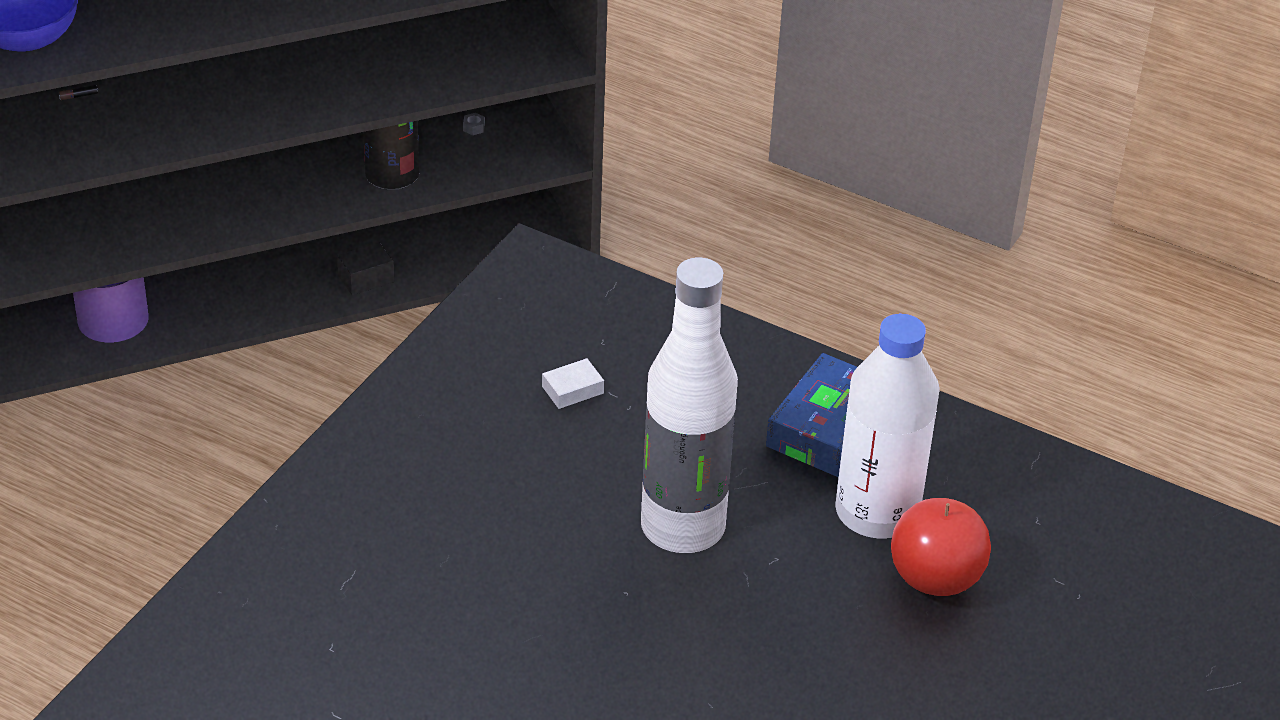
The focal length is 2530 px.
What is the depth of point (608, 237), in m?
3.275
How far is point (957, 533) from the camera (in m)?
1.700
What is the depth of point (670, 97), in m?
3.503
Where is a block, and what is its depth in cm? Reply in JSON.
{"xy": [573, 383], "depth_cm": 186.2}
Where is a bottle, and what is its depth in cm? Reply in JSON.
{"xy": [887, 430], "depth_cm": 170.6}
